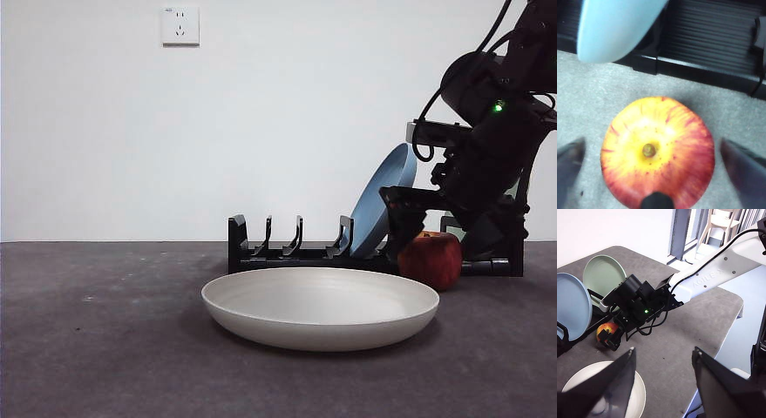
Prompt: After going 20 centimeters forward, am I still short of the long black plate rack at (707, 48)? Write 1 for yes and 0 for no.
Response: 0

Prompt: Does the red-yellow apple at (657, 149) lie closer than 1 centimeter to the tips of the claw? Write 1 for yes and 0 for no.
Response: 0

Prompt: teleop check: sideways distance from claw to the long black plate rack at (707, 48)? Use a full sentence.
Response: Centering the tool tip on the long black plate rack at (707, 48) calls for a sideways translation of 5.1 centimeters right.

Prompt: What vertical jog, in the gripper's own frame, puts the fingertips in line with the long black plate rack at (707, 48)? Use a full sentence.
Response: In the tool frame, the up-or-down offset from the tool line to the long black plate rack at (707, 48) is 5.4 centimeters up.

